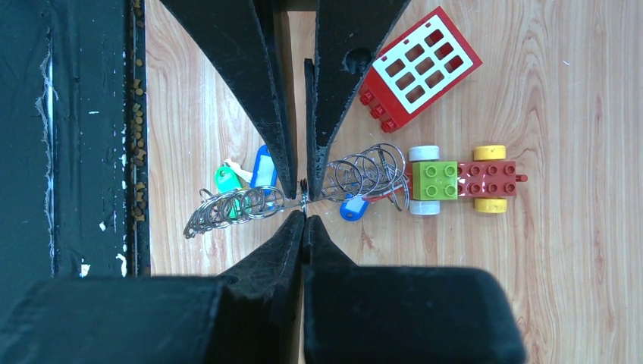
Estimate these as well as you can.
Input: Along the viewing direction, how far away is the green key at (227,181)?
Output: Around 299 mm
Input: How far does the camera sit from the red-and-yellow toy car at (463,181)?
Output: Around 288 mm
Input: Any idea how far the green key at (227,181) is from the spot at (73,173)?
Output: Around 141 mm
